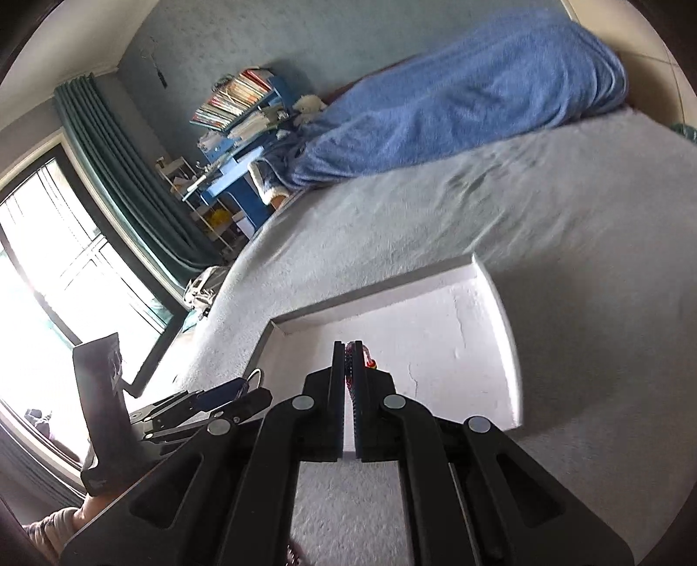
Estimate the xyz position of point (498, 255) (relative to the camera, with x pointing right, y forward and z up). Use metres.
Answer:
(0.186, 0.288, 0.036)

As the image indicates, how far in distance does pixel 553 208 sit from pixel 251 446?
418 mm

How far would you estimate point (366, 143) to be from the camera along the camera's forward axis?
2.559 feet

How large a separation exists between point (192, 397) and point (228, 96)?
68.41 inches

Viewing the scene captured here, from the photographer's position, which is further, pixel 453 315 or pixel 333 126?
pixel 333 126

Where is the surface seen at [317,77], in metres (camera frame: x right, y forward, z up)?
(-0.165, 1.249, 1.248)

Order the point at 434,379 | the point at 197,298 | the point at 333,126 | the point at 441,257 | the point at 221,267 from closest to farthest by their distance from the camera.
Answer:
1. the point at 434,379
2. the point at 441,257
3. the point at 333,126
4. the point at 197,298
5. the point at 221,267

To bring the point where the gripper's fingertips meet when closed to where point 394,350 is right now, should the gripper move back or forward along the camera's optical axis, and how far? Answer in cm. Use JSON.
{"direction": "forward", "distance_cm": 14.1}

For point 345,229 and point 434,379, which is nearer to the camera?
point 434,379

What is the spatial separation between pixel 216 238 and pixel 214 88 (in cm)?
120.2

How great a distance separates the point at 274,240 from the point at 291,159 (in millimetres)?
416

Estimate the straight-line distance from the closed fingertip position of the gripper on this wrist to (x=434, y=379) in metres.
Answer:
0.129

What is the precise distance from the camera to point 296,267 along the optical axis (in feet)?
1.802

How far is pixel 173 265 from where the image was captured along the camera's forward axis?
1665 mm

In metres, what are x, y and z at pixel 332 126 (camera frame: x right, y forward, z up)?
(-0.054, 0.987, 0.670)

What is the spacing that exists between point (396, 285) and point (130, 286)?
2.114 m

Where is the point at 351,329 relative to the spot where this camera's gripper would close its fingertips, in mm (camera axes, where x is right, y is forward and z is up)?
(6, 199, -18)

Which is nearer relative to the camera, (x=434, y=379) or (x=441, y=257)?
(x=434, y=379)

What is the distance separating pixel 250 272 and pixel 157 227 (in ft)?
4.969

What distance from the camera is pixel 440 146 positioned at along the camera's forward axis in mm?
664

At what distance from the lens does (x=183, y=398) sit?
0.202 m

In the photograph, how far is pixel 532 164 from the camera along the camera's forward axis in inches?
15.07

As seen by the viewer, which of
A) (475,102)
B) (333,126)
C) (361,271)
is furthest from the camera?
(333,126)

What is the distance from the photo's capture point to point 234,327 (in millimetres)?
493

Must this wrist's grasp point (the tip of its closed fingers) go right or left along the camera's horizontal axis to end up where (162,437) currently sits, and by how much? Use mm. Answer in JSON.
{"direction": "left", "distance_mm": 131}

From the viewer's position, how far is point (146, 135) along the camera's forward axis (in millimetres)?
1568

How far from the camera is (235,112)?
130.8 centimetres
